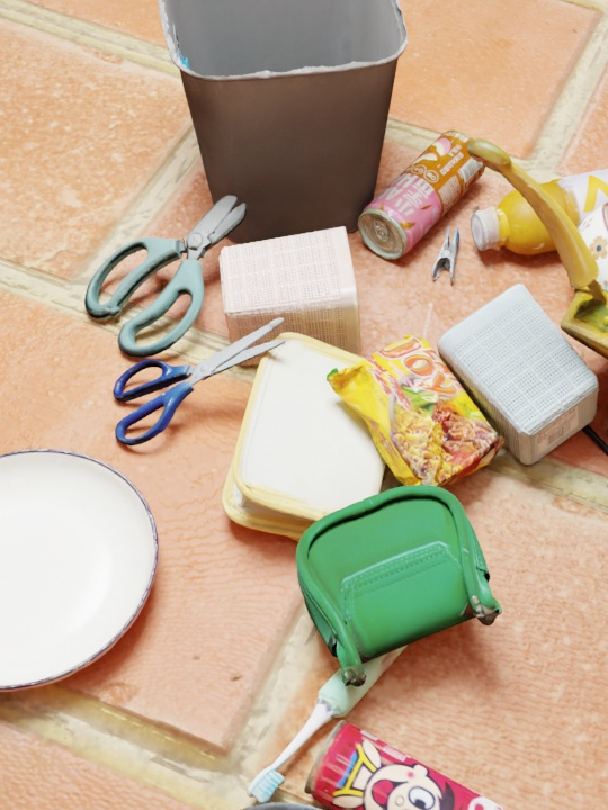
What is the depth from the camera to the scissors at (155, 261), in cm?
91.7
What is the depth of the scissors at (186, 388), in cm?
83.7
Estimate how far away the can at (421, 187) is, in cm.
100.3
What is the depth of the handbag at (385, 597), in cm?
73.2
